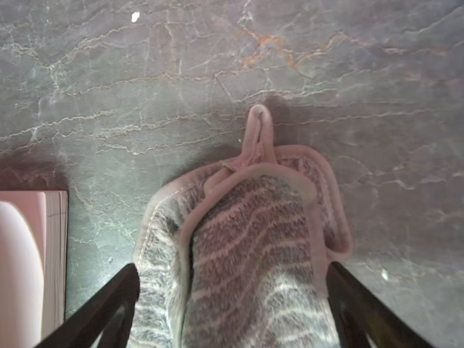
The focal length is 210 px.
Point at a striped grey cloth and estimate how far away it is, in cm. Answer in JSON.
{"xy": [243, 233], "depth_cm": 11.0}
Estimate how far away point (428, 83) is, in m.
0.14
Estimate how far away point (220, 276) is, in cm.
10.6
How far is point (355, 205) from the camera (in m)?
0.14
